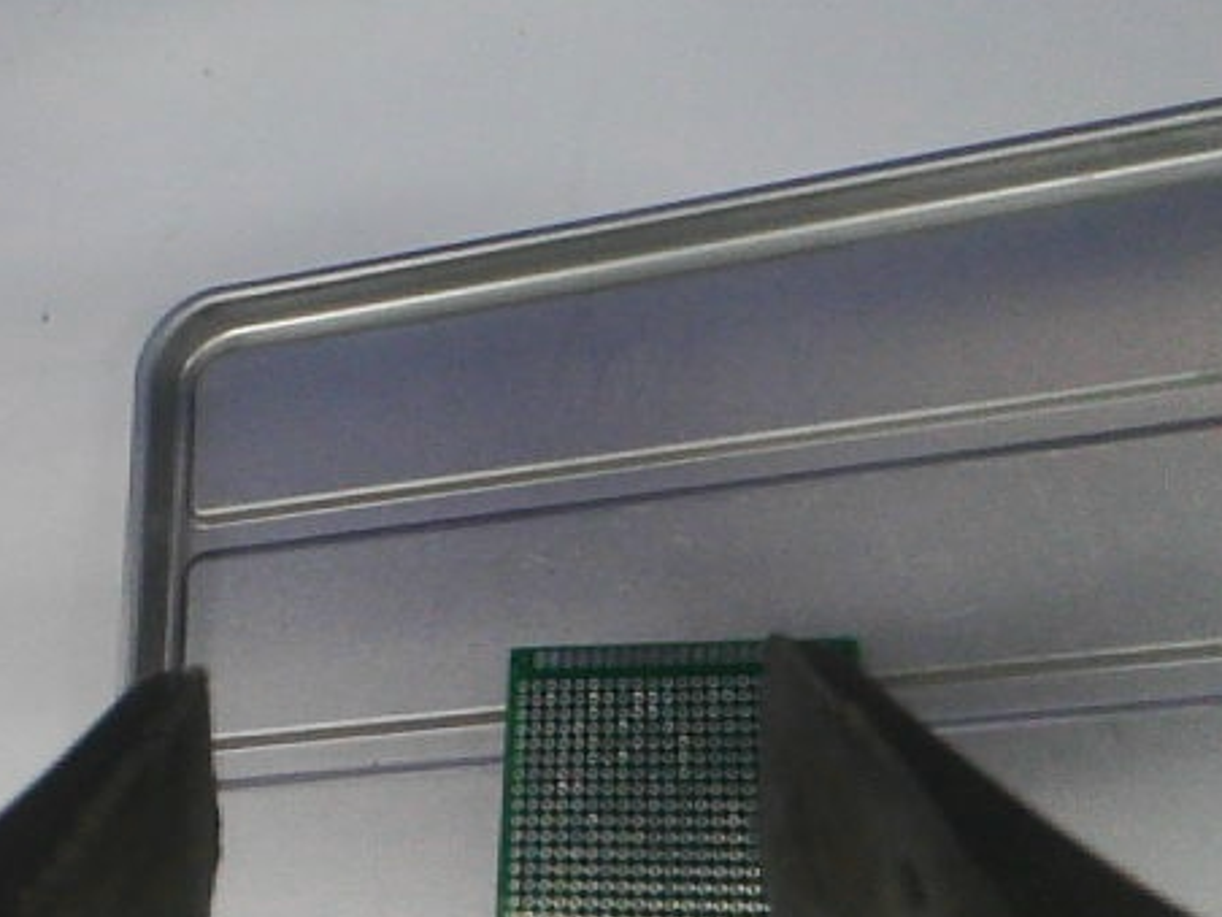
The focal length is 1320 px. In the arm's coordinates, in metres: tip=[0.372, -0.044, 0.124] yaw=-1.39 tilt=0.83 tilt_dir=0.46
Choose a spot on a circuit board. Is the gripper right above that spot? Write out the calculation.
Circuit board: pixel (652, 861)
Spot straight below the gripper: (684, 865)
Gap right in the picture ~ -0.005 m
Gap up in the picture ~ 0.001 m
Picture right, in the arm's axes = (cos(yaw), sin(yaw)) = (cos(-1.39), sin(-1.39)) = (0.180, -0.984)
Picture up, in the arm's axes = (-sin(yaw), cos(yaw)) = (0.984, 0.180)
Move = gap right * picture right + gap up * picture up = -0.005 * (0.180, -0.984) + 0.001 * (0.984, 0.180) = (0.000, 0.005) m
New position = tip + move = (0.372, -0.044) + (0.000, 0.005) = (0.372, -0.039) m
Length of the move = sqrt(0.000**2 + 0.005**2) = 0.005 m
Lined up (within 0.02 m)? 0.005 < 0.02, so yes
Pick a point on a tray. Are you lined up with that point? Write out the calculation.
Tray: pixel (414, 358)
Spot straight below the gripper: (684, 865)
Gap right in the picture ~ -0.044 m
Gap up in the picture ~ 0.098 m
Picture right, in the arm's axes = (cos(yaw), sin(yaw)) = (cos(-1.39), sin(-1.39)) = (0.180, -0.984)
Picture up, in the arm's axes = (-sin(yaw), cos(yaw)) = (0.984, 0.180)
Move = gap right * picture right + gap up * picture up = -0.044 * (0.180, -0.984) + 0.098 * (0.984, 0.180) = (0.089, 0.061) m
New position = tip + move = (0.372, -0.044) + (0.089, 0.061) = (0.461, 0.017) m
Length of the move = sqrt(0.089**2 + 0.061**2) = 0.108 m
Lined up (within 0.02 m)? 0.108 >= 0.02, so no
